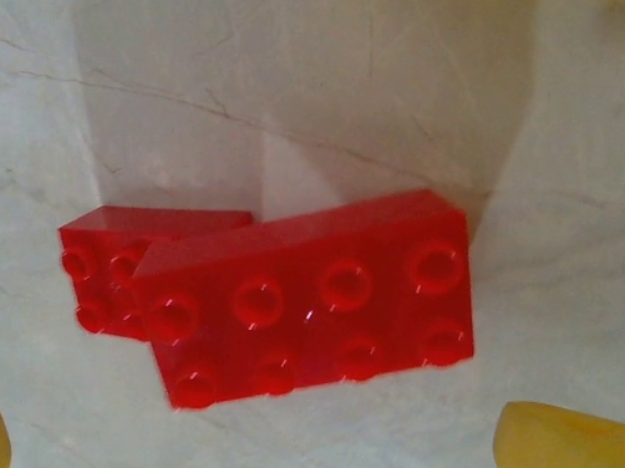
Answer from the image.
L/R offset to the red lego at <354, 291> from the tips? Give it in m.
right: 0.019
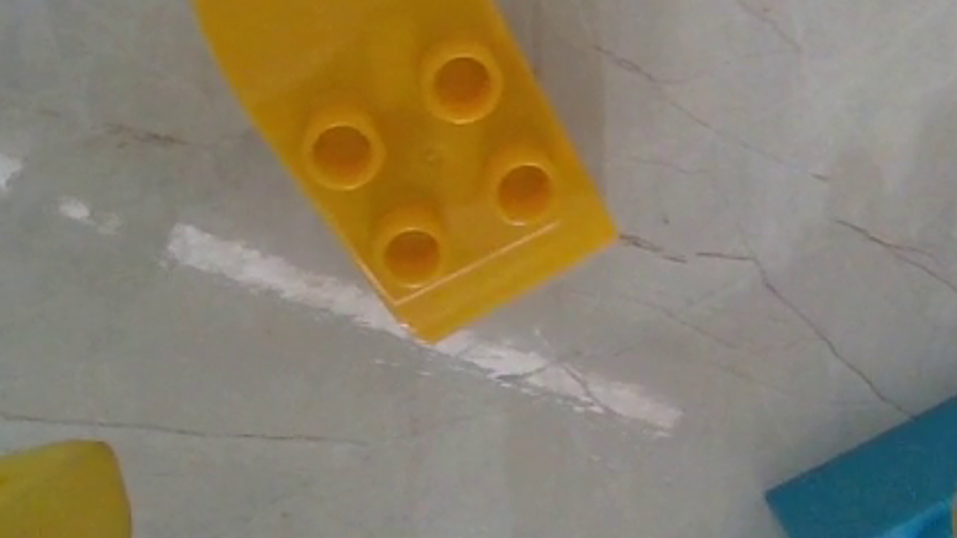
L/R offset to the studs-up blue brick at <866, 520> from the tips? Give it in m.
right: 0.058
